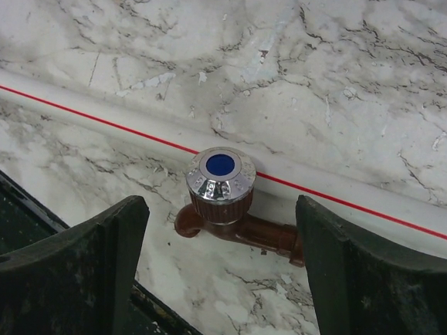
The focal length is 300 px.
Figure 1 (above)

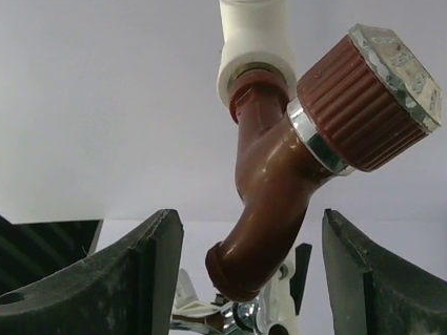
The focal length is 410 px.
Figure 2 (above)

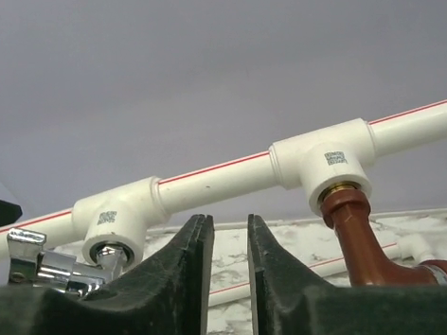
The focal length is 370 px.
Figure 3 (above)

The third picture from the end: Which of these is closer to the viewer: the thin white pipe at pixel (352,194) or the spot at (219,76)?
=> The thin white pipe at pixel (352,194) is nearer the lens.
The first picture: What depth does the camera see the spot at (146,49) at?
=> Maybe 23 cm.
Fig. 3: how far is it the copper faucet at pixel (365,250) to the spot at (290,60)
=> 42 cm
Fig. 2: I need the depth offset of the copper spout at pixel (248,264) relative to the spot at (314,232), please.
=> Looks like -91 cm.
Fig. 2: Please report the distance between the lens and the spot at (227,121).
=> Somewhere near 77 cm.
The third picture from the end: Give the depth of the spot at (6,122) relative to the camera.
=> I'd estimate 29 cm.
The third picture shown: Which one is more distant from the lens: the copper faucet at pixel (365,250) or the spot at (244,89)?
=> That's the spot at (244,89).
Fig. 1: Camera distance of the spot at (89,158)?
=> Its depth is about 26 cm.
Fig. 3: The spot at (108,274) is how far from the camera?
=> Maybe 22 cm.
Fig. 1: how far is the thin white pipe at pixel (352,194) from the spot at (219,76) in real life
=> They're about 12 cm apart.
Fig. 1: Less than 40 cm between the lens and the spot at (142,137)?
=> Yes.
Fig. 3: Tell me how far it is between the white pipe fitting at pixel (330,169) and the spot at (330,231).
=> That's roughly 51 cm.
